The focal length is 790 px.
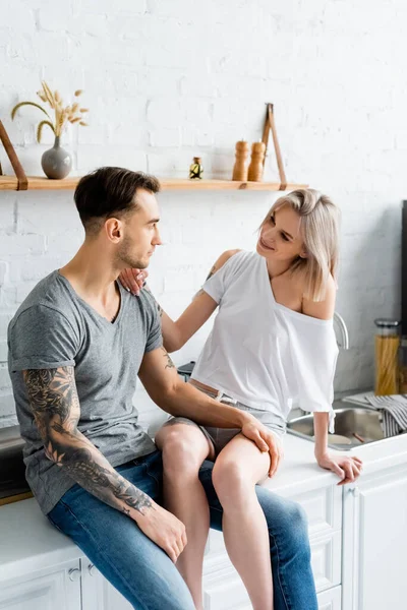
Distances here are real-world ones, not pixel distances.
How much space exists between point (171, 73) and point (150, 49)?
113 mm

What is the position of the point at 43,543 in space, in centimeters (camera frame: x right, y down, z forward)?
(-38, 57, 187)

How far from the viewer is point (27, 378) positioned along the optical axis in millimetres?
1780

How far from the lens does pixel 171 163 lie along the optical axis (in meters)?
2.68

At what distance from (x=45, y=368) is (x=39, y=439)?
0.81ft

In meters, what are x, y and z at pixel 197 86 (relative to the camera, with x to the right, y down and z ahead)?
(-0.02, -0.76, 2.72)

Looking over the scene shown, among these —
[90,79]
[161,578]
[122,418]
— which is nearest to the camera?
[161,578]

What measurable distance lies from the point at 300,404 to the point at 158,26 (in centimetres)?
131

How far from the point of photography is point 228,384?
7.56 ft

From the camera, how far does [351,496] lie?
2449 mm

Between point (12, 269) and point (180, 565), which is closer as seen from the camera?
point (180, 565)

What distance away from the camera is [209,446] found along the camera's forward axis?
7.00 ft

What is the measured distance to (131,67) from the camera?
8.33 ft

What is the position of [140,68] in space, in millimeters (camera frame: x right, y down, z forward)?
(-204, -772, 2562)

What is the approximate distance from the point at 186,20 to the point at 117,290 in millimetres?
1091

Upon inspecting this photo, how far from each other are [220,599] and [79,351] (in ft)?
2.77

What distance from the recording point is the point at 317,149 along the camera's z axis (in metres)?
3.12

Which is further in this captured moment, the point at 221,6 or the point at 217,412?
the point at 221,6

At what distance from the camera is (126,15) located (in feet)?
8.21

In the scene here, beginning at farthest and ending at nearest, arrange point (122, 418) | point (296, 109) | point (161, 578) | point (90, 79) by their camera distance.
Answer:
point (296, 109), point (90, 79), point (122, 418), point (161, 578)

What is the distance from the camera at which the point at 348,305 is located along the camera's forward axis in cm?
336

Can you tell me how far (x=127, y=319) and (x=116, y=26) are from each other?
1.01m

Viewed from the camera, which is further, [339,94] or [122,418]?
[339,94]
